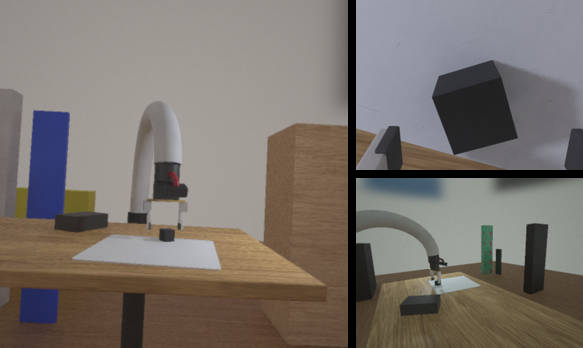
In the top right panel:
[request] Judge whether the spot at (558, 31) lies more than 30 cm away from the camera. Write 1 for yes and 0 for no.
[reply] 0
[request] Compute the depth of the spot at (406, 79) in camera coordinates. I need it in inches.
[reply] approximately 4.8 in
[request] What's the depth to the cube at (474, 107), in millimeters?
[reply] approximately 96 mm
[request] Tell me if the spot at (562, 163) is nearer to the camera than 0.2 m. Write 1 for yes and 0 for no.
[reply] 1
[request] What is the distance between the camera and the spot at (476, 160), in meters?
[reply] approximately 0.138 m
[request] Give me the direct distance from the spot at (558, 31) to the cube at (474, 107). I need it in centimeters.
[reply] approximately 5.7 cm
